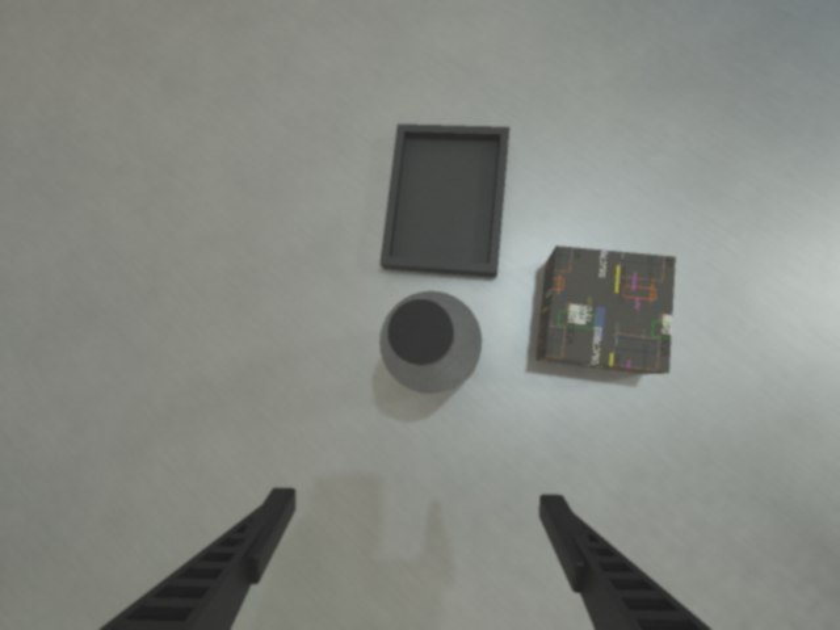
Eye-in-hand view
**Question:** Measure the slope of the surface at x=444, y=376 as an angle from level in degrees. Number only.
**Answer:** 62

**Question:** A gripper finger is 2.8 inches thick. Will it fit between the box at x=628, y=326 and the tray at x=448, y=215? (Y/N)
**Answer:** N

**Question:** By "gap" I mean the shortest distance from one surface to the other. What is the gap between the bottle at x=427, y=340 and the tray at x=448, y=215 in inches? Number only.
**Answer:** 1.5

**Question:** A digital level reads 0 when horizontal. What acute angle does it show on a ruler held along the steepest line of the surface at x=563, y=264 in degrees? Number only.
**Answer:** 0

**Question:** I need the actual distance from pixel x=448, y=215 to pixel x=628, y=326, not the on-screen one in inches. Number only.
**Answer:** 6.4

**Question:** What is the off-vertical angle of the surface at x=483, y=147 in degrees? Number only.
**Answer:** 88

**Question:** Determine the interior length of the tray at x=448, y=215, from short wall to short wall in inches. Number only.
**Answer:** 4.3

